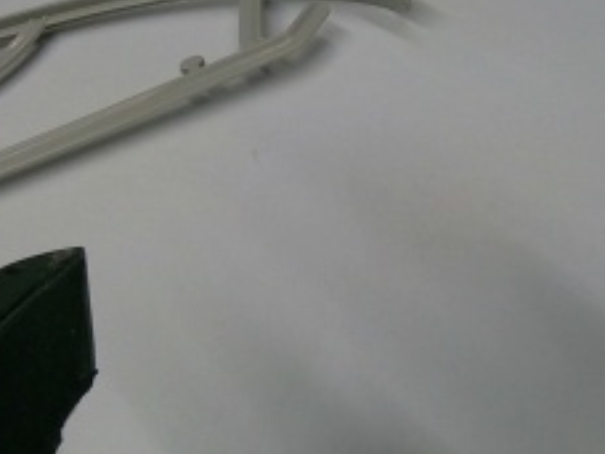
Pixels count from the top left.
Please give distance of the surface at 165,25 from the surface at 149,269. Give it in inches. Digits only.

5

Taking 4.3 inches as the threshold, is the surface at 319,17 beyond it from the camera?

Yes

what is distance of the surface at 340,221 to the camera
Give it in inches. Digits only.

8

